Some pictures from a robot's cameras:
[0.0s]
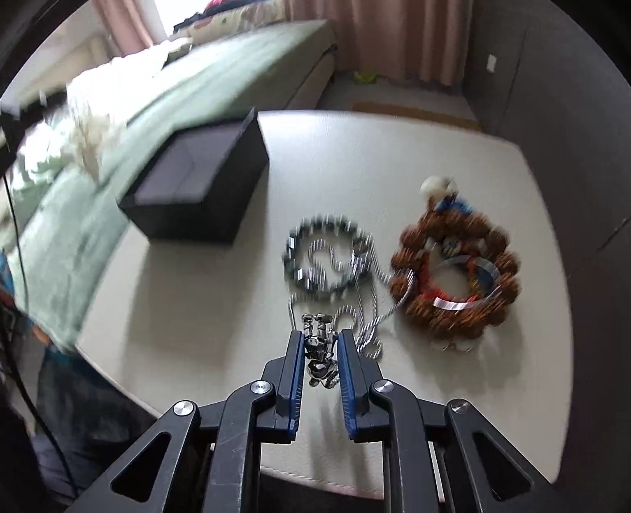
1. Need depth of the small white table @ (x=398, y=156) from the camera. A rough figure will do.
roughly 23 cm
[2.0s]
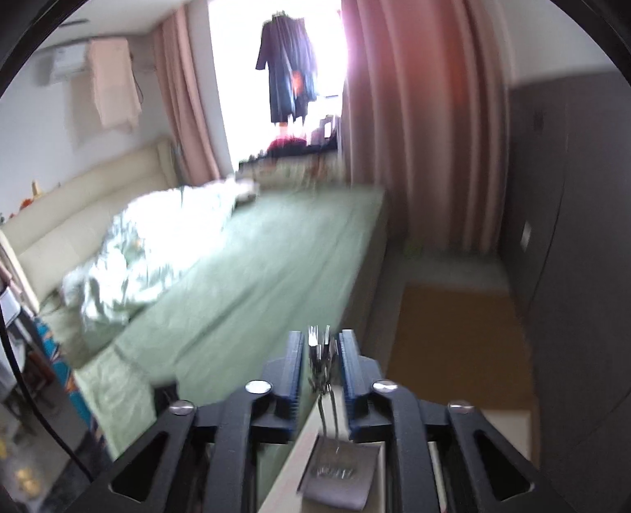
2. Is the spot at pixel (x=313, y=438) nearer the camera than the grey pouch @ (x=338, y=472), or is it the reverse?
the grey pouch @ (x=338, y=472)
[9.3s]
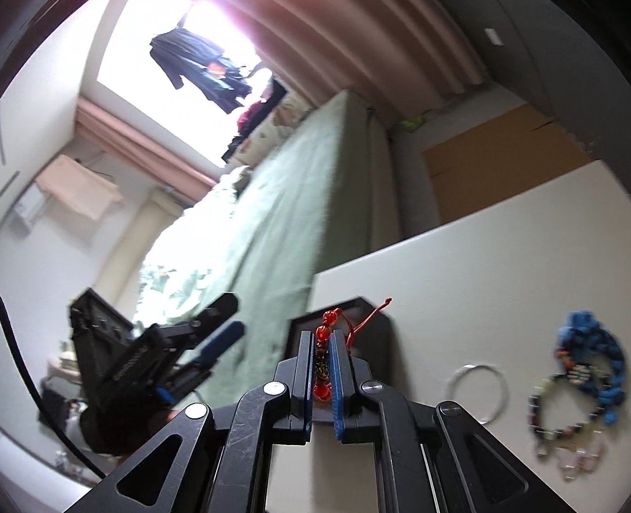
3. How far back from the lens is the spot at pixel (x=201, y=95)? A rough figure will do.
roughly 166 cm
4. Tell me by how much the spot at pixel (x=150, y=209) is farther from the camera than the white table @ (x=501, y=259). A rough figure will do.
roughly 191 cm
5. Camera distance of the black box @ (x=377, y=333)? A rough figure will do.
roughly 22 cm
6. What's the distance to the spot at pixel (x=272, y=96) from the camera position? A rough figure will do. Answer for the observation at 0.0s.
roughly 56 cm
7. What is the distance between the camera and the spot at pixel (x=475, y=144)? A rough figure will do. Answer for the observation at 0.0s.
roughly 23 cm
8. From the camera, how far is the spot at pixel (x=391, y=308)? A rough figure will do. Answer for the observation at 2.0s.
roughly 124 cm
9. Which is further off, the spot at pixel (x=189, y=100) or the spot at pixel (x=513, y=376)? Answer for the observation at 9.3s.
the spot at pixel (x=189, y=100)
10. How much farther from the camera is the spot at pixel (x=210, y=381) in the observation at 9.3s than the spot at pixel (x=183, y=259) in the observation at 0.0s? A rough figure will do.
27 cm
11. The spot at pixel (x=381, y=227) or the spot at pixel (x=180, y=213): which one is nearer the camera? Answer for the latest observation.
the spot at pixel (x=381, y=227)
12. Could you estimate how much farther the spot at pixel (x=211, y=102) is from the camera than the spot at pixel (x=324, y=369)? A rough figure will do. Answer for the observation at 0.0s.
roughly 28 cm
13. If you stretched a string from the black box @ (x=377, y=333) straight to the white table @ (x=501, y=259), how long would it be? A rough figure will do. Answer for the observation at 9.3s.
roughly 14 cm
